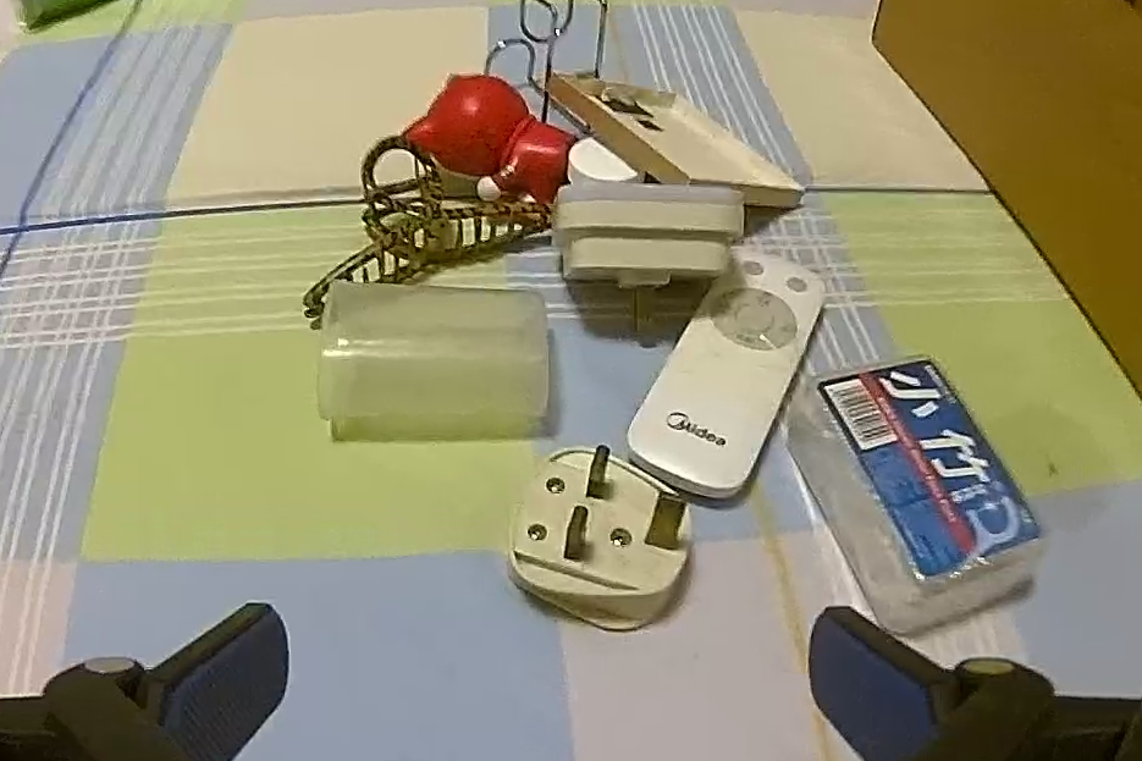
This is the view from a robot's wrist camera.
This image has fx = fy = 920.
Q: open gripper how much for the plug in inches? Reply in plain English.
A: 2.1 inches, roughly.
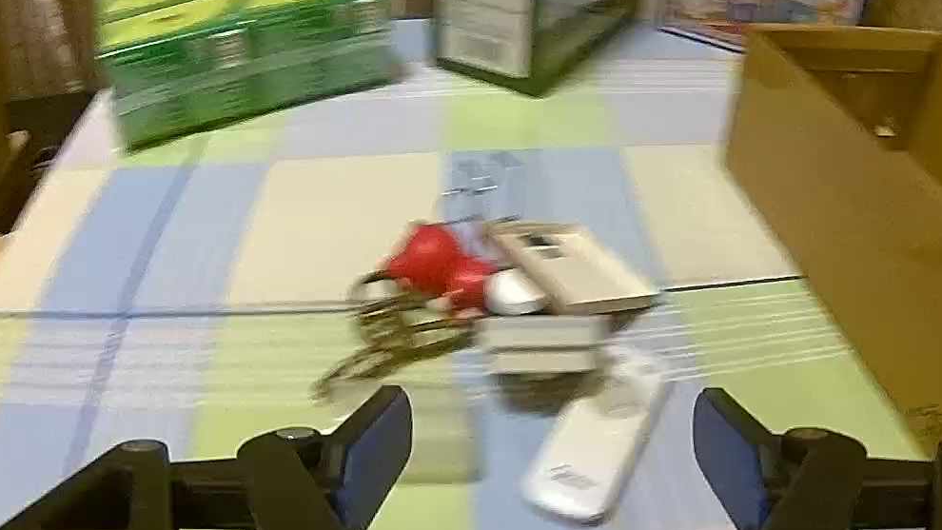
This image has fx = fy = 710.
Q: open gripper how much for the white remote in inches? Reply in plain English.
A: 1.9 inches, roughly.
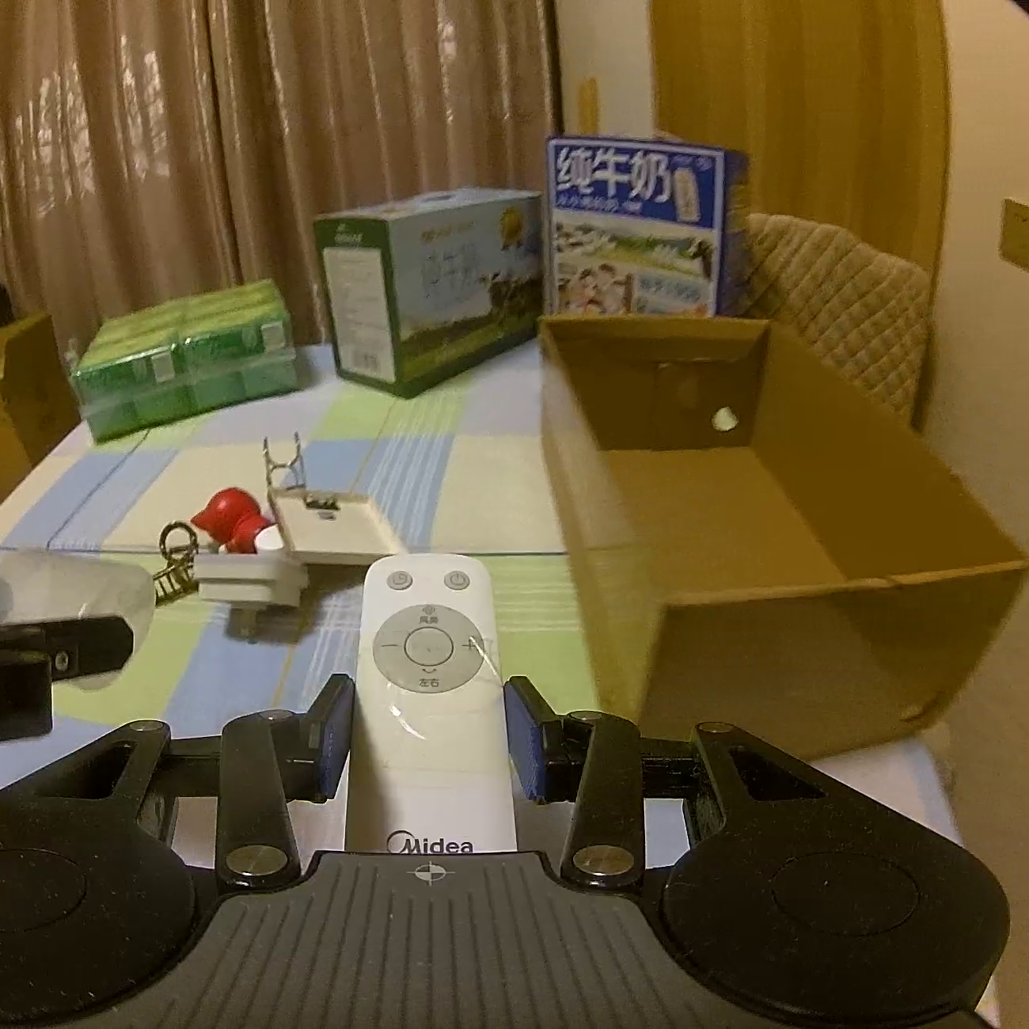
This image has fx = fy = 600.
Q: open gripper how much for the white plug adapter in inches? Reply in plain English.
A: 1.2 inches, roughly.
